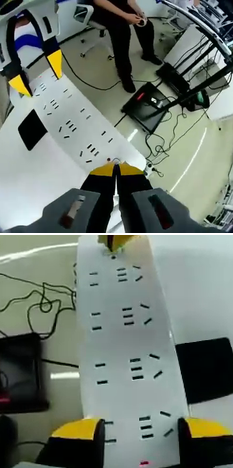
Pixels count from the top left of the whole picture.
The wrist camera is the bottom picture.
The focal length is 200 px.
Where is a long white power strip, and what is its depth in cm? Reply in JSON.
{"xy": [129, 350], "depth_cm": 14.4}
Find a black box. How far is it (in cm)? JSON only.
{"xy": [7, 375], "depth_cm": 76.1}
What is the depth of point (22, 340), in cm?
83.5
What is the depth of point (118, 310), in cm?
15.8
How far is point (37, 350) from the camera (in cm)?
83.5
